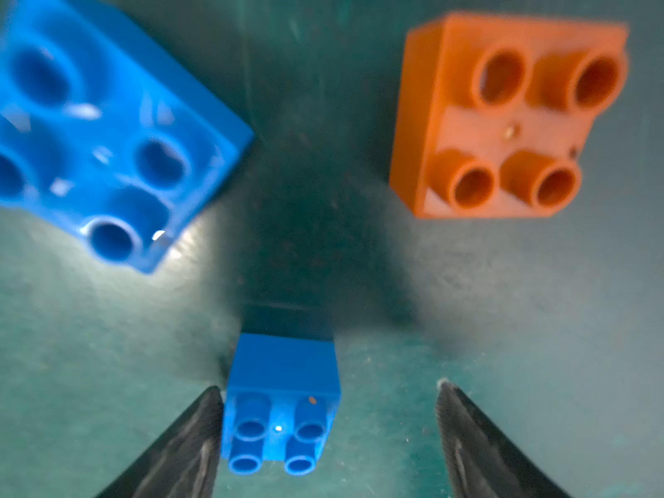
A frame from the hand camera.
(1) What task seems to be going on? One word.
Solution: Grasping
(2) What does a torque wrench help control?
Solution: How tightly a bolt is fastened
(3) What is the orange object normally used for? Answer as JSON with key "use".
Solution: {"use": "building toy structures"}
(4) quick q: the orange brick at (502, 116) farther from cam than the short blue brick at (280, 405)? Return a boolean.
Solution: false
(5) Is the spot at pixel (330, 331) less than 8 inches from the camera? Return a boolean.
Solution: true
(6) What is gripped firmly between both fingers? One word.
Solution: Nothing
